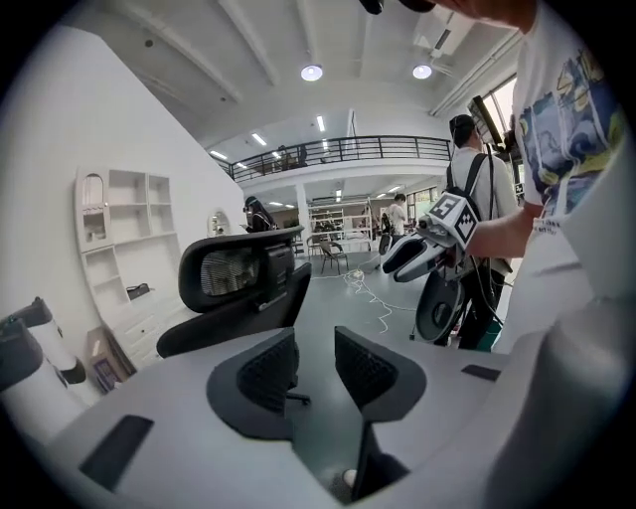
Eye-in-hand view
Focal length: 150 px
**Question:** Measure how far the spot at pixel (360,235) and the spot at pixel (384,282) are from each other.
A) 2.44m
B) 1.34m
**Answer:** A

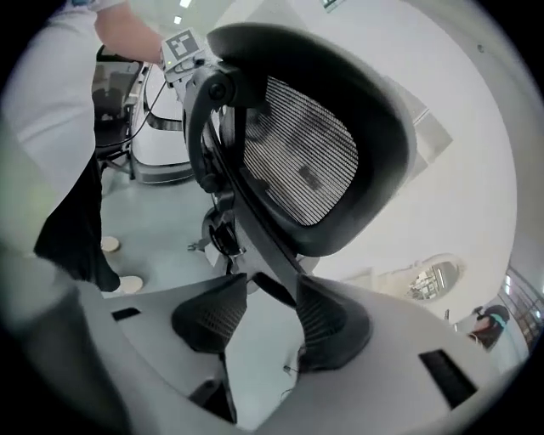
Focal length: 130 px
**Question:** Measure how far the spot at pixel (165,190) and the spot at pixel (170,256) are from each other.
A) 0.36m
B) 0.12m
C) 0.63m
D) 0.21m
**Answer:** C

